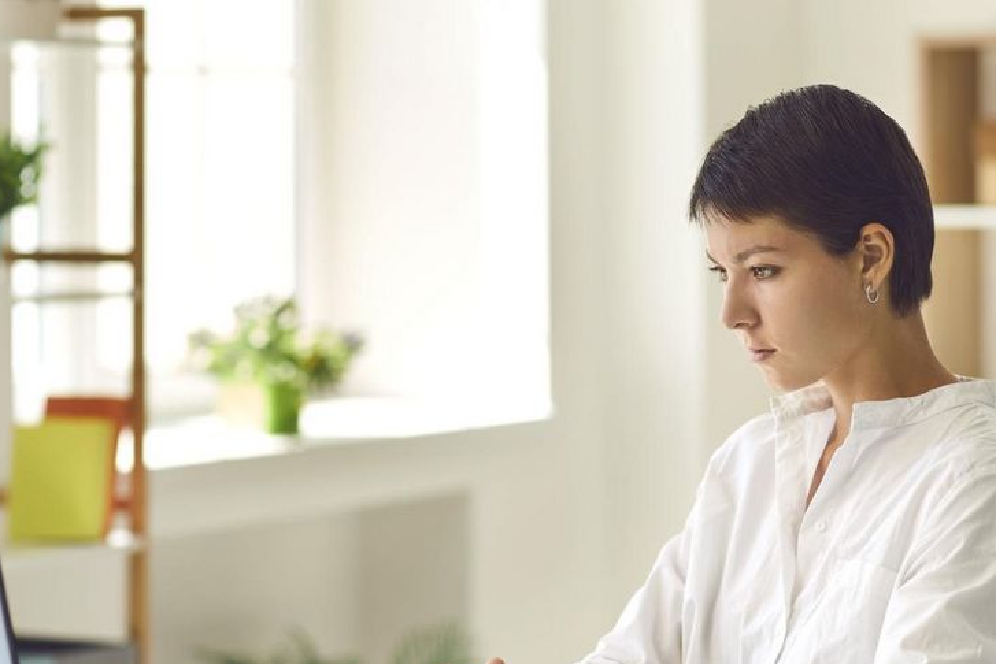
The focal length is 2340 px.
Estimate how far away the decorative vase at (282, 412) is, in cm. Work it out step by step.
Edges: (284, 381), (284, 437)
Actual size ≈ 10.8 cm
Size in pixels = 437 - 381 = 56 px
Distance from the camera = focal length · actual size / size in pixels = 2340 · 10.8 / 56 = 451.3 cm
